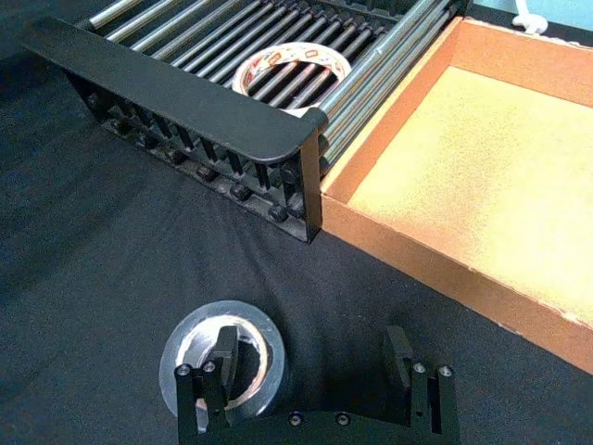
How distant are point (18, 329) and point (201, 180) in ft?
0.465

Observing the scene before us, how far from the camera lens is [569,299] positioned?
195 millimetres

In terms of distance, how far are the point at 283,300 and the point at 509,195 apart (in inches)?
6.29

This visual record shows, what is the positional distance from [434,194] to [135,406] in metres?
0.214

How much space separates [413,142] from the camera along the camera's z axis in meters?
0.267

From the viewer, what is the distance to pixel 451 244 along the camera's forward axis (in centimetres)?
21.9

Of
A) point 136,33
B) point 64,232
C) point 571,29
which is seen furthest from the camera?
point 571,29

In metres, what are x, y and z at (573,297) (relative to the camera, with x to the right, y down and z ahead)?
(0.149, 0.038, 0.196)

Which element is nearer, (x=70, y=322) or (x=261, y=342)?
(x=261, y=342)

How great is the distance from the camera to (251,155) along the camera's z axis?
153mm

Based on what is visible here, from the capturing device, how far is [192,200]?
0.254 m

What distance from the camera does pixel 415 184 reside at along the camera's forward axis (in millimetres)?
246

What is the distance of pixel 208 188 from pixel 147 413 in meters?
0.144

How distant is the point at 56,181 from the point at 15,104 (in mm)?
125

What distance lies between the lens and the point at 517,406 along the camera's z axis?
0.169 meters

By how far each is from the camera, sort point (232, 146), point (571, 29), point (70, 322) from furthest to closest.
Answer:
point (571, 29) → point (70, 322) → point (232, 146)

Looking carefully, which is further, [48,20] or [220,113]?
[48,20]

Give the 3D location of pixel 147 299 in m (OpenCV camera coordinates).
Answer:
(-0.089, 0.043, 0.216)

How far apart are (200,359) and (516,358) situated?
15.8 centimetres

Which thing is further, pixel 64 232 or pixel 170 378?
pixel 64 232

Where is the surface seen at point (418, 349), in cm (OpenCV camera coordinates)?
(6.2, 6.3, 18.7)

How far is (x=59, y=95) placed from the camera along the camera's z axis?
33.7 centimetres

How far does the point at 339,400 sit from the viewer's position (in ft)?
0.582
